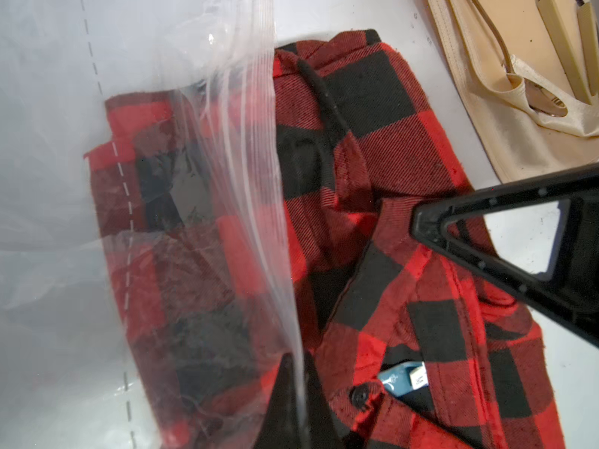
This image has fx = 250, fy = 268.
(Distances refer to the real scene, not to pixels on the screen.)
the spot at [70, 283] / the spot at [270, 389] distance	0.116 m
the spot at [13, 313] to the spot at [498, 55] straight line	0.390 m
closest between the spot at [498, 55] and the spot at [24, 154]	the spot at [24, 154]
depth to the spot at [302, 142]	0.148 m
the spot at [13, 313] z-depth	0.121 m
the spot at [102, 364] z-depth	0.127 m
